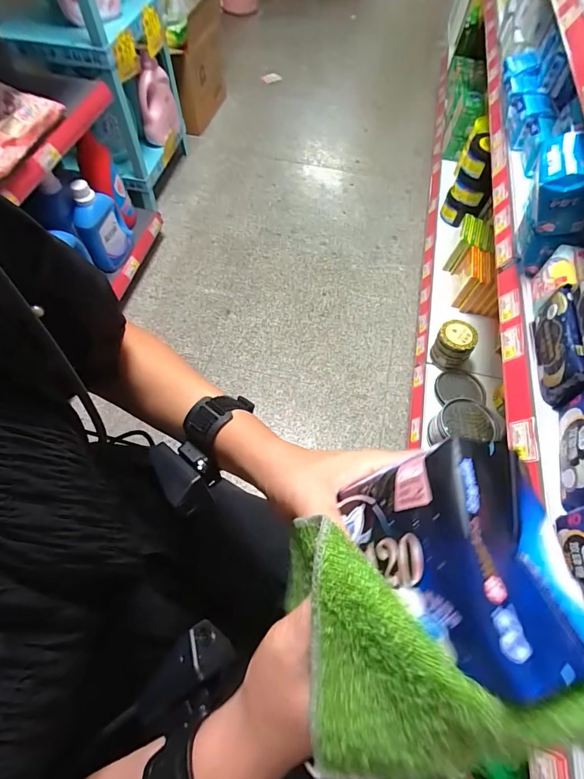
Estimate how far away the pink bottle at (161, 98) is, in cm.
135.4
